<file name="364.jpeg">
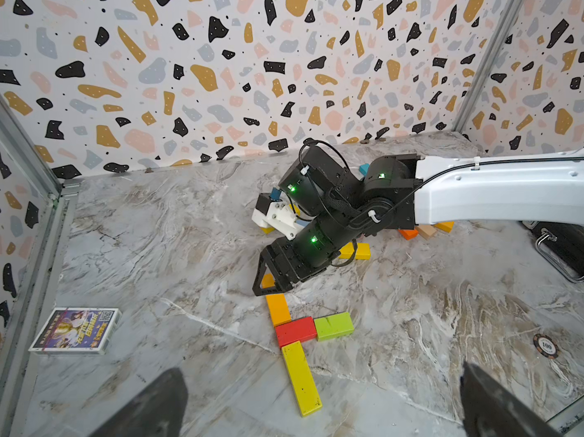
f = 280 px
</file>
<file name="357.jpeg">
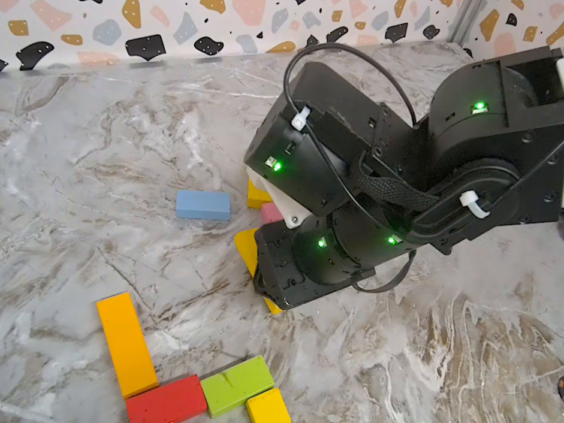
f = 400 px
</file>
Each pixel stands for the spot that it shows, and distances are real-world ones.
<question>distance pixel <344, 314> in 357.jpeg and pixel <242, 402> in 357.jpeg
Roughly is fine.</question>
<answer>6 in</answer>
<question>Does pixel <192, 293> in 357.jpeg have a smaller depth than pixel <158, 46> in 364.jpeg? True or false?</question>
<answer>true</answer>
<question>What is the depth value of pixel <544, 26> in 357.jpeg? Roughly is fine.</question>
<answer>31 in</answer>
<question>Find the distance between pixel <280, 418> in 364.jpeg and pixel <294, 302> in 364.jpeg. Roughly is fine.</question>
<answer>6 in</answer>
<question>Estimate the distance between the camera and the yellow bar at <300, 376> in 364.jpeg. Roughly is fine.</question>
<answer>15 in</answer>
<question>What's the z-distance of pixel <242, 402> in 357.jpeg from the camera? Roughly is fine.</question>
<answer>14 in</answer>
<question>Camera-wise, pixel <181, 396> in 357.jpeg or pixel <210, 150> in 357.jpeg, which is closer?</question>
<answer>pixel <181, 396> in 357.jpeg</answer>
